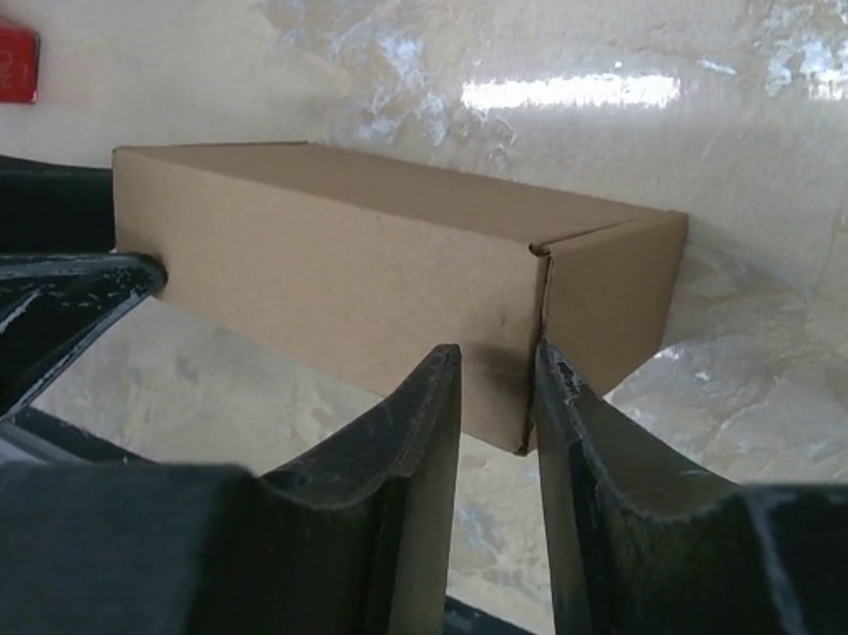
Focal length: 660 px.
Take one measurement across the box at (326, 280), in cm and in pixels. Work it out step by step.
Actual size ≈ 19.7 cm
Opposite edges: (118, 241), (659, 344)
Size in pixels = √((659 − 118)² + (344 − 241)²) = 551 px
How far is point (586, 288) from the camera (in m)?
0.158
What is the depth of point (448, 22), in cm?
26.0
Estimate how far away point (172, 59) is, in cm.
36.0
